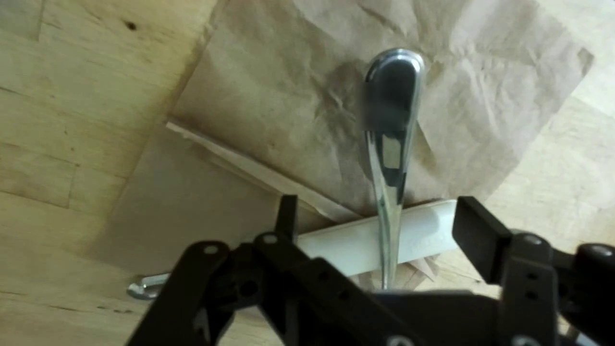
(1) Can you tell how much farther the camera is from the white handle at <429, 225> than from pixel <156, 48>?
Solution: Roughly 3.2 centimetres.
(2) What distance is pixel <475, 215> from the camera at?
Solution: Roughly 14.3 centimetres.
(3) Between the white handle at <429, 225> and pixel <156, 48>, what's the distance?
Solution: Roughly 15.1 centimetres.
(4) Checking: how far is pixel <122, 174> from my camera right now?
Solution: Roughly 16.4 centimetres.
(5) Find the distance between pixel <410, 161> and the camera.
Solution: Roughly 18.0 centimetres.
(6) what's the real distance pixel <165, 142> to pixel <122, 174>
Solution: Roughly 2.6 centimetres.
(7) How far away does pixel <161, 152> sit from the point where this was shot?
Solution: Roughly 16.1 centimetres.
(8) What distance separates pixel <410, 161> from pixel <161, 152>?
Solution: Roughly 12.0 centimetres.
